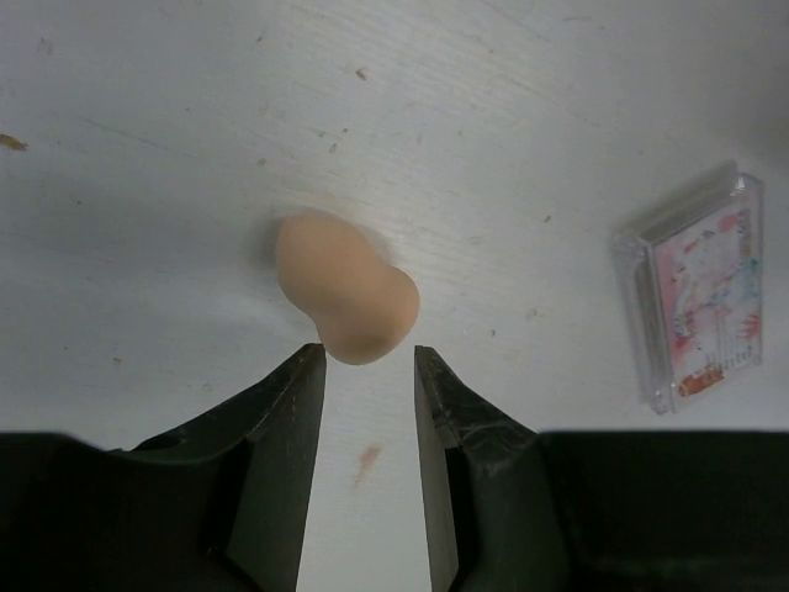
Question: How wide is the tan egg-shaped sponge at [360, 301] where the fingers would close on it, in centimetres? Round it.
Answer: Probably around 3 cm.

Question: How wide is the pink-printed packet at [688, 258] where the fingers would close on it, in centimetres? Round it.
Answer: Probably around 7 cm.

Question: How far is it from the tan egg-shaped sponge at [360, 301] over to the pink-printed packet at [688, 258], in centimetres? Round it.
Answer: That's roughly 15 cm.

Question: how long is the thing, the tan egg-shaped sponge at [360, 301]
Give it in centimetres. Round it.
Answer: I'd put the tan egg-shaped sponge at [360, 301] at 6 cm.

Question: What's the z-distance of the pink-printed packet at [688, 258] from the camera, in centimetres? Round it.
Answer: That's 21 cm.

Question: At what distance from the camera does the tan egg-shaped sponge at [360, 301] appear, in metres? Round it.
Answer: It's 0.16 m away.

